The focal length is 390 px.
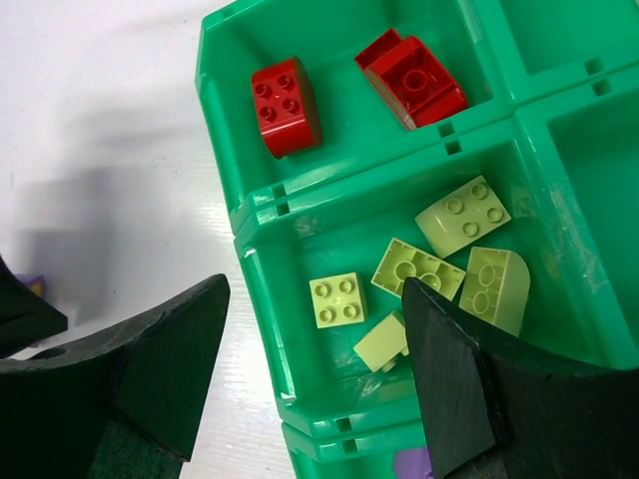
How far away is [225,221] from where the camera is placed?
29.9cm

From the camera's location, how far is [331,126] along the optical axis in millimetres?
279

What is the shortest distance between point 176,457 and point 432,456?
0.07 metres

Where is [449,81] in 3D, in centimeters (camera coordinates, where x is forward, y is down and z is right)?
(21.4, -8.6, 6.7)

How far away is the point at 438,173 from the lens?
0.20 m

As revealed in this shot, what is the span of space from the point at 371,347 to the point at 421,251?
0.06 meters

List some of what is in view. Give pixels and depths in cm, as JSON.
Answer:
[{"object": "yellow-green bricks", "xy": [460, 215], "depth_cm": 23.1}, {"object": "bright green plastic tray", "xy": [260, 215], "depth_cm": 20.7}]

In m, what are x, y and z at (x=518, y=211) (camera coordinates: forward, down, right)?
(0.207, -0.014, 0.102)

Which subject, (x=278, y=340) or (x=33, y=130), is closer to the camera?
(x=278, y=340)

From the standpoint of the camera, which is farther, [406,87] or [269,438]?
[269,438]

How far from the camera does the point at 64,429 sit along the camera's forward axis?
0.198 feet

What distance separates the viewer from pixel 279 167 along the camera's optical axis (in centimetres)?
28.7

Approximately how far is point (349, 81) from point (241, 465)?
0.942 feet

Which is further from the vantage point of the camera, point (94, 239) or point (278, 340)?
point (94, 239)

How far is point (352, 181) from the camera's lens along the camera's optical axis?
0.19 m

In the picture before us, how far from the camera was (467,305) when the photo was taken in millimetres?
231

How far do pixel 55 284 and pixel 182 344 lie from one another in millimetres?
311

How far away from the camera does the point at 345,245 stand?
27.0 centimetres
